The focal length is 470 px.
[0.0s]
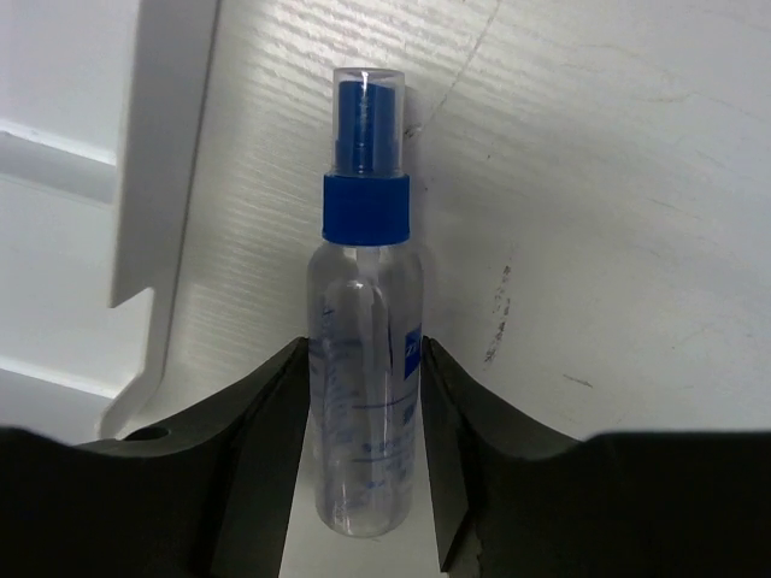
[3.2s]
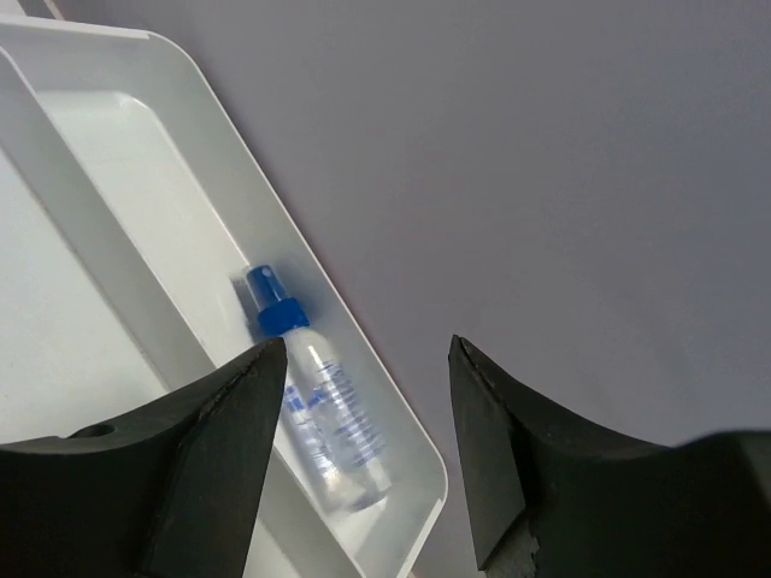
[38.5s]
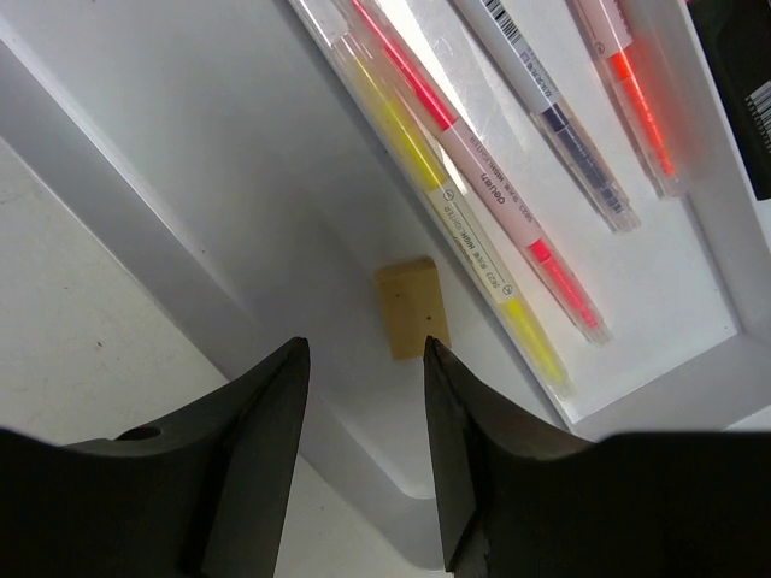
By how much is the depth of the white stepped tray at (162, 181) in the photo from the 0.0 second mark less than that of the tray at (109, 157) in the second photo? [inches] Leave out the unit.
4.0
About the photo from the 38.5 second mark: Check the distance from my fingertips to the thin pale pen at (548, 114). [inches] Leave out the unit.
3.7
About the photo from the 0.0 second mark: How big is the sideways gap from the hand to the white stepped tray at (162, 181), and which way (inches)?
left 2.0
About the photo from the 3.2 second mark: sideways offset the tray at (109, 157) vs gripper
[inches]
left 4.9
